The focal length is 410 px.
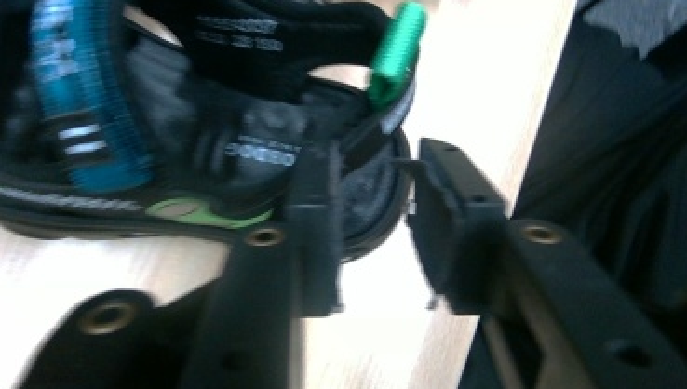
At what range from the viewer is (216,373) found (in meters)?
0.051

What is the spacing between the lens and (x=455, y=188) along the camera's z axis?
8.6cm

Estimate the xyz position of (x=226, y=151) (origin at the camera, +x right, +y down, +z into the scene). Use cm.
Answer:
(-4.0, -1.5, 14.0)

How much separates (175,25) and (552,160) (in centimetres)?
24.5

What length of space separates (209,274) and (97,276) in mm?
41

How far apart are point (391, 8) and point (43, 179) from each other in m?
0.151

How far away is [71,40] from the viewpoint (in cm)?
9.0

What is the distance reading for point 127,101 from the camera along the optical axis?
3.73 inches

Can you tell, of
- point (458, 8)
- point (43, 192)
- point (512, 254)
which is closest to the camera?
point (512, 254)

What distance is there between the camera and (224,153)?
0.140 m

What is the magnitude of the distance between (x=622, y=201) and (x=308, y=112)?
22.4cm

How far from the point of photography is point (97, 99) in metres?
0.093

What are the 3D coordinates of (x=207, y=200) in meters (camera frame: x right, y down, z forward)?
(-0.038, 0.002, 0.115)

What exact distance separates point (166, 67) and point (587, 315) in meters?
0.143

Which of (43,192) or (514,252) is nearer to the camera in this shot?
(514,252)

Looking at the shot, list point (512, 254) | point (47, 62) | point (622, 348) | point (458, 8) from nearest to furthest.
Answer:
point (622, 348)
point (512, 254)
point (47, 62)
point (458, 8)

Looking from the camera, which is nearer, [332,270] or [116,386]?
[116,386]

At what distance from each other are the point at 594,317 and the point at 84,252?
0.168 m

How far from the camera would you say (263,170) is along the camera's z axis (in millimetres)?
140

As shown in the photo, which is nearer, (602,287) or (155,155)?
(602,287)

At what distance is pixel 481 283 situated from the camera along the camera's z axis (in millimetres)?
85

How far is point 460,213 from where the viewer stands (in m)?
0.081

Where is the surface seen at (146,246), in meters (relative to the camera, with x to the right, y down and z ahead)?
(-0.077, 0.020, 0.160)
